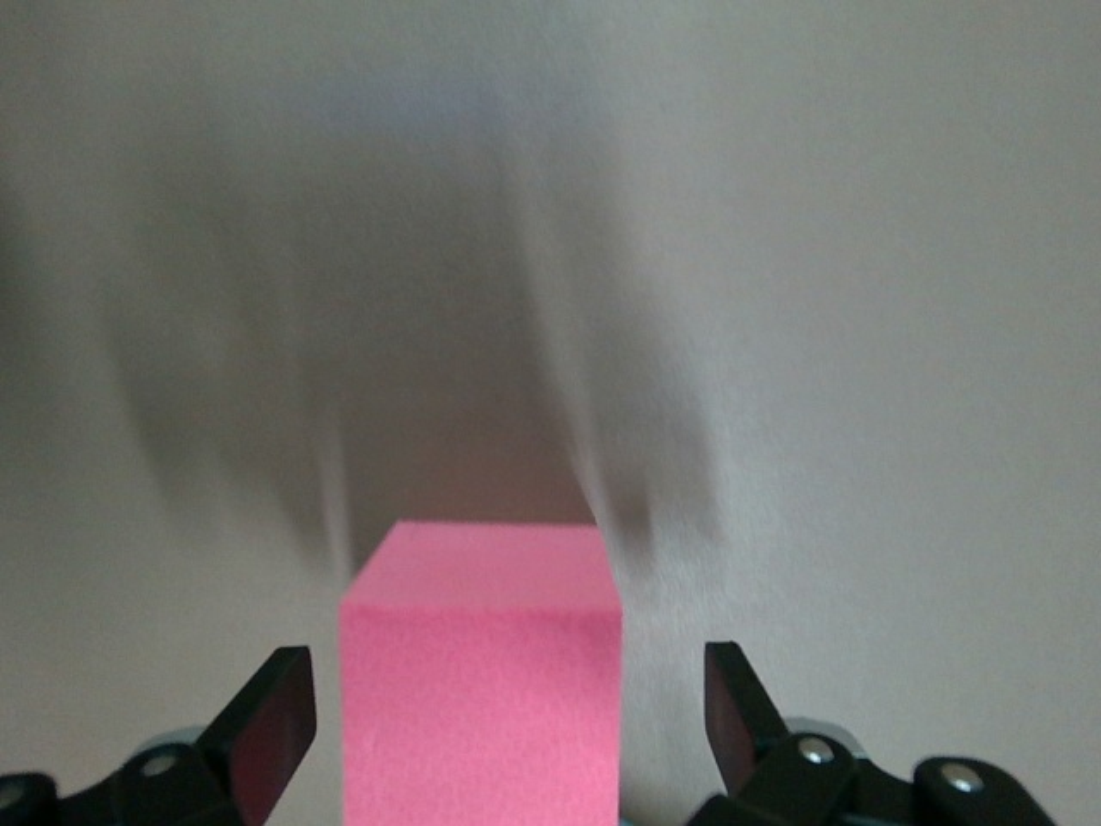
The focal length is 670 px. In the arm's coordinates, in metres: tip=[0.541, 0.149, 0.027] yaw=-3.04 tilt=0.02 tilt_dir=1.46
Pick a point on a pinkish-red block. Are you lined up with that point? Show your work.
Pinkish-red block: at (479, 628)
Where the gripper would land: (510, 658)
Error right in the image: about -0.005 m
Error up in the image: about 0.020 m
Image right, in the arm's axes = (cos(yaw), sin(yaw)) = (cos(-3.04), sin(-3.04)) = (-0.995, -0.101)
Image up, in the arm's axes = (-sin(yaw), cos(yaw)) = (0.101, -0.995)
Move = error right * image right + error up * image up = -0.005 * (-0.995, -0.101) + 0.020 * (0.101, -0.995) = (0.007, -0.019) m
Goal = tip + move = (0.541, 0.149) + (0.007, -0.019) = (0.548, 0.130) m
Length of the move = sqrt(0.007^2 + (-0.019)^2) = 0.02025 m
Lined up (within 0.02 m)? 0.02025 >= 0.02, so no
